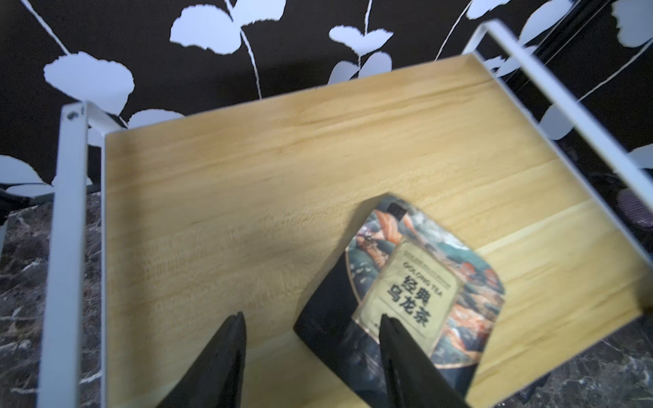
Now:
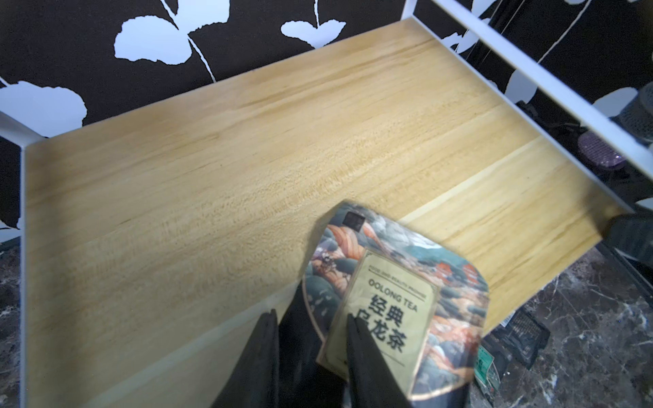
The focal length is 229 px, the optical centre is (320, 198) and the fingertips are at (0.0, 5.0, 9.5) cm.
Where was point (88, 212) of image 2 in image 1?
[162, 208]
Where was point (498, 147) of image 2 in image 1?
[548, 204]
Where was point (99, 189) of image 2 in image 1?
[171, 187]
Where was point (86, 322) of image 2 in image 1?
[158, 314]
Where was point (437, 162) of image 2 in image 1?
[488, 210]
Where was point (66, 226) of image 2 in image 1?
[141, 219]
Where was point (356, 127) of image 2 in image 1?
[411, 161]
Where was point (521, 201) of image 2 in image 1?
[566, 262]
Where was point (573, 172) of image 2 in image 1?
[620, 240]
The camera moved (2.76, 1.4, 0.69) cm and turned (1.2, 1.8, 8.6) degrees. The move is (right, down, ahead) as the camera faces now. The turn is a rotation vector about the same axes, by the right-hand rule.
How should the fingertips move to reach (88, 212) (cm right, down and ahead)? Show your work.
Same point in image 1: (162, 208)
Lens distortion: small
Corrected for the turn = (162, 208) rotated by (-1.2, -1.8, -8.6) degrees = (155, 238)
Parallax in x = 155 − 88 = 67 px
Pixels from centre = 155 − 320 = -165 px
Depth = (focal length × move right − pixels from centre × move ahead) / parallax = (229 × 2.76 − (-165) × 0.69) / 67 = (632.04 − (-113.85)) / 67 = 745.89 / 67 = 11.1 cm
Right of the camera = (x − centre x) × depth / focal length = (88 − 320) × 11.1 / 229 = -11.2 cm
Down from the camera = (y − centre y) × depth / focal length = (212 − 198) × 11.1 / 229 = 0.7 cm
From the fingertips = (right, down, depth) − fingertips = (-11.2, 0.7, 11.1) − (0.0, 5.0, 9.5) = (-11.2, -4.3, 1.6) cm
Would closing now pinch that exact spot? no
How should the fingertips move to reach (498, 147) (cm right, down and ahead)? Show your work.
Same point in image 1: (548, 204)
Lens distortion: small
Corrected for the turn = (548, 204) rotated by (-1.2, -1.8, -8.6) degrees = (533, 176)
Parallax in x = 533 − 498 = 35 px
Pixels from centre = 533 − 320 = 213 px
Depth = (focal length × move right − pixels from centre × move ahead) / parallax = (229 × 2.76 − 213 × 0.69) / 35 = (632.04 − 146.97) / 35 = 485.07 / 35 = 13.9 cm
Right of the camera ≈ 10.8 cm
Down from the camera ≈ -2.9 cm
From the fingertips = (right, down, depth) − fingertips = (10.8, -2.9, 13.9) − (0.0, 5.0, 9.5) = (10.8, -7.9, 4.4) cm
Would closing now pinch that exact spot? no
